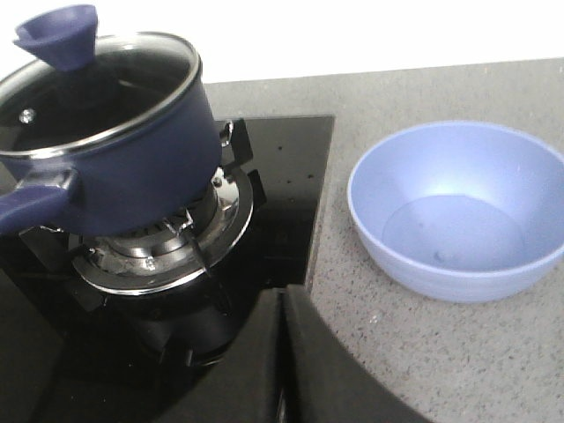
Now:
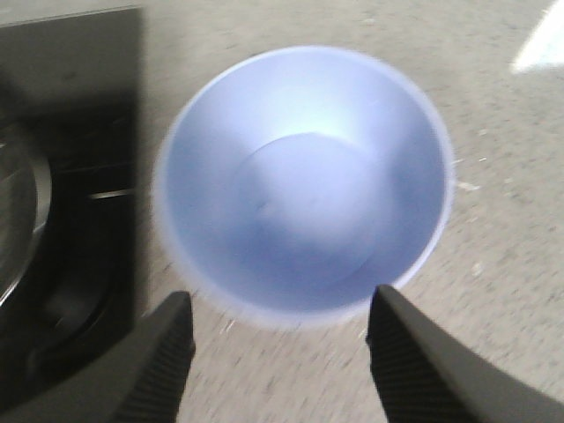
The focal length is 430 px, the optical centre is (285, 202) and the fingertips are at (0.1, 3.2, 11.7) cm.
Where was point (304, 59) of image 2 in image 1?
[461, 132]
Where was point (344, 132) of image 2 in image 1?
[489, 195]
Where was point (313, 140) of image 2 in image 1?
[461, 200]
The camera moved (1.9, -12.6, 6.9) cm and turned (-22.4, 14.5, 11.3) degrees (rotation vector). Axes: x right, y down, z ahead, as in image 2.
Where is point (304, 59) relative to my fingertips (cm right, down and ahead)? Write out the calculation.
Same point in image 1: (461, 132)
Lens distortion: small
Without the rotation = (461, 132) rotated by (22.4, -14.5, -11.3) degrees = (325, -78)
Shift in y = -78 - 59 = -137 px
Pixels from centre = -78 - 202 = -280 px
Depth = (focal length * move down - pixels from centre * move ahead) / shift = (430 * (-12.6) - (-280) * 6.9) / (-137) = (-5418 - (-1932)) / (-137) = -3486 / (-137) = 25.4 cm
Right of the camera = (x - centre x) * depth / focal length = (304 - 285) * 25.4 / 430 = 1.1 cm
Down from the camera = (y - centre y) * depth / focal length = (59 - 202) * 25.4 / 430 = -8.4 cm
Offset = (right, down, depth) - fingertips = (1.1, -8.4, 25.4) - (0.1, 3.2, 11.7) = (1.0, -11.6, 13.7) cm
Would closing now pinch that exact spot? no
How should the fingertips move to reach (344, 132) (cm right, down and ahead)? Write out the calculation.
Same point in image 1: (489, 195)
Lens distortion: small
Without the rotation = (489, 195) rotated by (22.4, -14.5, -11.3) degrees = (358, -7)
Shift in y = -7 - 132 = -139 px
Pixels from centre = -7 - 202 = -209 px
Depth = (focal length * move down - pixels from centre * move ahead) / shift = (430 * (-12.6) - (-209) * 6.9) / (-139) = (-5418 - (-1442.1)) / (-139) = -3975.9 / (-139) = 28.6 cm
Right of the camera = (x - centre x) * depth / focal length = (344 - 285) * 28.6 / 430 = 3.9 cm
Down from the camera = (y - centre y) * depth / focal length = (132 - 202) * 28.6 / 430 = -4.7 cm
Offset = (right, down, depth) - fingertips = (3.9, -4.7, 28.6) - (0.1, 3.2, 11.7) = (3.8, -7.9, 16.9) cm
Would closing now pinch that exact spot? no
